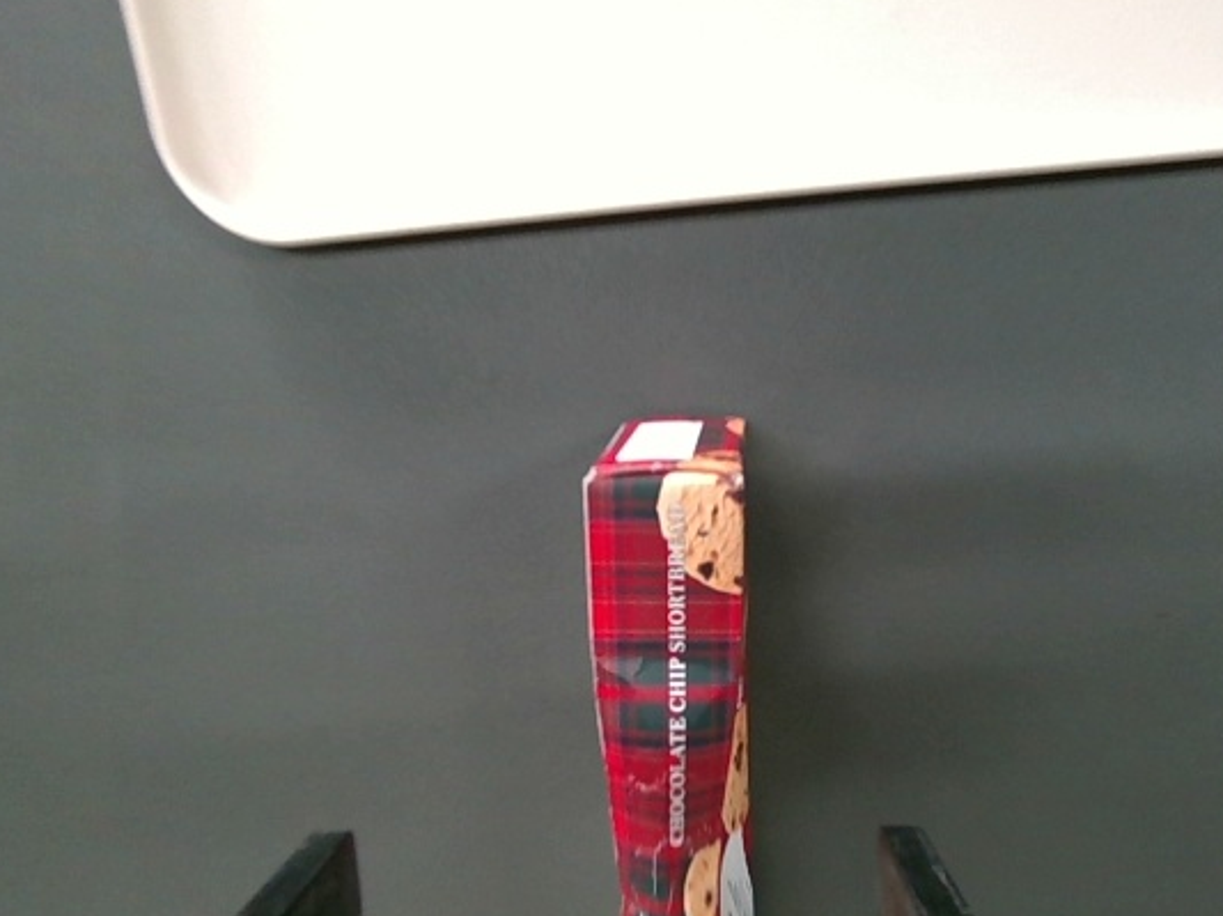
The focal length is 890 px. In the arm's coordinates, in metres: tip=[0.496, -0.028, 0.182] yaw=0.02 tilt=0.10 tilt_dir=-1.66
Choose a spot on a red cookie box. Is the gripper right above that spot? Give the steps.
Red cookie box: pixel (675, 744)
Spot straight below the gripper: (626, 710)
Offset right in the picture ≈ 0.012 m
Offset up in the picture ≈ -0.008 m
Picture right, in the arm's axes = (cos(yaw), sin(yaw)) = (cos(0.02), sin(0.02)) = (1.000, 0.020)
Picture up, in the arm's axes = (-sin(yaw), cos(yaw)) = (-0.020, 1.000)
Move = offset right × picture right + offset up × picture up = 0.012 × (1.000, 0.020) + (-0.008) × (-0.020, 1.000) = (0.012, -0.008) m
Goal = tip + move = (0.496, -0.028) + (0.012, -0.008) = (0.508, -0.036) m
Length of the move = √(0.012² + (-0.008)²) = 0.014 m
Lined up (within 0.02 m)? 0.014 < 0.02, so yes
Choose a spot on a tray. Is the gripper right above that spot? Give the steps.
Tray: pixel (737, 99)
Spot straight below the gripper: (626, 710)
Offset right in the picture ≈ 0.033 m
Offset up in the picture ≈ 0.153 m
Picture right, in the arm's axes = (cos(yaw), sin(yaw)) = (cos(0.02), sin(0.02)) = (1.000, 0.020)
Picture up, in the arm's axes = (-sin(yaw), cos(yaw)) = (-0.020, 1.000)
Move = offset right × picture right + offset up × picture up = 0.033 × (1.000, 0.020) + 0.153 × (-0.020, 1.000) = (0.030, 0.154) m
Goal = tip + move = (0.496, -0.028) + (0.030, 0.154) = (0.526, 0.126) m
Length of the move = √(0.030² + 0.154²) = 0.157 m
Lined up (within 0.02 m)? 0.157 ≥ 0.02, so no
